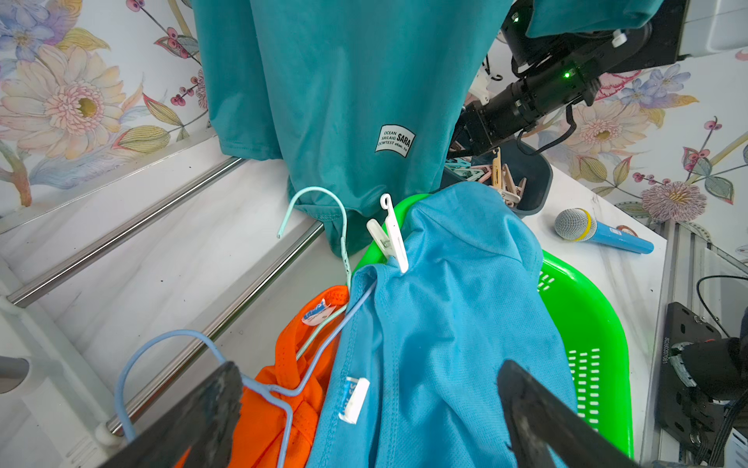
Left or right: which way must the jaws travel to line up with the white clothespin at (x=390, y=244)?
Right
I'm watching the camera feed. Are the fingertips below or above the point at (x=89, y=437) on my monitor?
Above
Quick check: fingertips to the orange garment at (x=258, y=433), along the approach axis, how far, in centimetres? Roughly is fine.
Roughly 3 cm
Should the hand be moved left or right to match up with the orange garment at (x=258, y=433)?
Left
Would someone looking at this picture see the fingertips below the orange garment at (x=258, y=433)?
No
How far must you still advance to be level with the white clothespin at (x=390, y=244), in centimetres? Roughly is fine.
Roughly 15 cm
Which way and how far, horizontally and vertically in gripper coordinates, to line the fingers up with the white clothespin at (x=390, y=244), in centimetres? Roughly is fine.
Right by 2 cm, down by 4 cm
